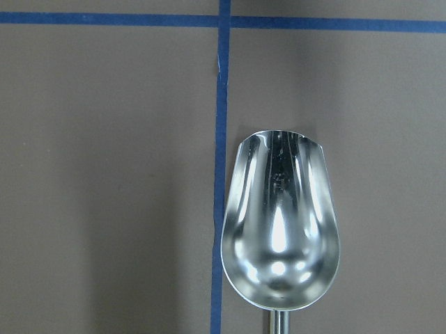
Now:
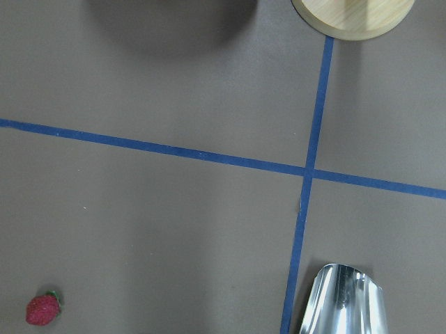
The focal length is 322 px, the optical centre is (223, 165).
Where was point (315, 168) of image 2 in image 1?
[231, 14]
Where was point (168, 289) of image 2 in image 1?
[77, 187]
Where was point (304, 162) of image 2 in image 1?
[217, 9]
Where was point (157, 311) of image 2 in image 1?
[70, 213]
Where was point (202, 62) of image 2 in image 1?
out of view
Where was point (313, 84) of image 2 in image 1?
out of view
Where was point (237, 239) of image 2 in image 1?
[148, 118]
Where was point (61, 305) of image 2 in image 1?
out of view
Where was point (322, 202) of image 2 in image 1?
[245, 58]
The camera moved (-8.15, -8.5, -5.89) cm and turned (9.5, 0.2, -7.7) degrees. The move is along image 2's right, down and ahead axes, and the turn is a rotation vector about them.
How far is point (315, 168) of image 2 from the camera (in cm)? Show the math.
Match in image 1: (231, 14)
Lens distortion: small
Without the rotation = (231, 14) rotated by (-9.5, -0.2, 7.7) degrees = (245, 77)
Shift in y = 77 - 168 = -91 px
Pixels from centre = 77 - 165 = -88 px
Depth = (focal length × move down - pixels from centre × move ahead) / shift = (322 × (-8.5) - (-88) × (-5.89)) / (-91) = (-2737 - 518.32) / (-91) = -3255.32 / (-91) = 35.8 cm
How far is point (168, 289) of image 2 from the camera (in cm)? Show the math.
Match in image 1: (77, 187)
Lens distortion: small
Without the rotation = (77, 187) rotated by (-9.5, -0.2, 7.7) degrees = (67, 221)
Shift in x = 67 - 168 = -101 px
Pixels from centre = 67 - 223 = -156 px
Depth = (focal length × move right - pixels from centre × move ahead) / shift = (322 × (-8.15) - (-156) × (-5.89)) / (-101) = (-2624.3 - 918.84) / (-101) = -3543.14 / (-101) = 35.1 cm
